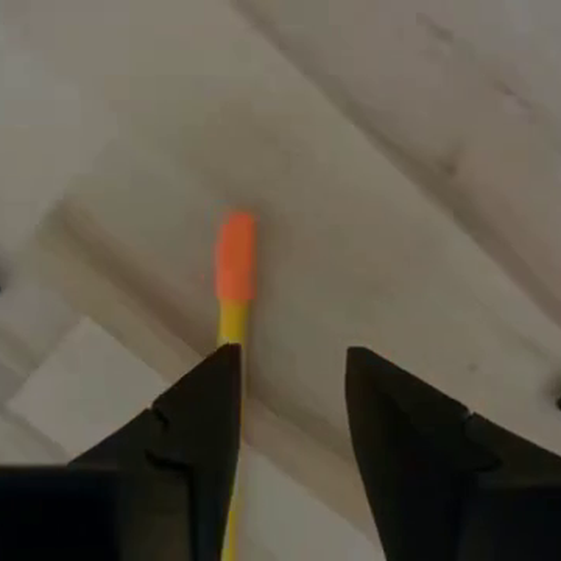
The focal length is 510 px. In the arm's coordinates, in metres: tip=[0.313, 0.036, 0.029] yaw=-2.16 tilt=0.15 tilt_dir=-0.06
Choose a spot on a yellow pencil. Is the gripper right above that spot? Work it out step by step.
Yellow pencil: pixel (234, 248)
Where the gripper would land: (302, 316)
Offset right in the image ≈ -0.019 m
Offset up in the image ≈ 0.021 m
Image right, in the arm's axes = (cos(yaw), sin(yaw)) = (cos(-2.16), sin(-2.16)) = (-0.556, -0.831)
Image up, in the arm's axes = (-sin(yaw), cos(yaw)) = (0.831, -0.556)
Move = offset right * image right + offset up * image up = -0.019 * (-0.556, -0.831) + 0.021 * (0.831, -0.556) = (0.028, 0.004) m
Target = tip + move = (0.313, 0.036) + (0.028, 0.004) = (0.341, 0.040) m
Distance to move = sqrt(0.028^2 + 0.004^2) = 0.028 m
Lined up (within 0.02 m)? 0.028 >= 0.02, so no
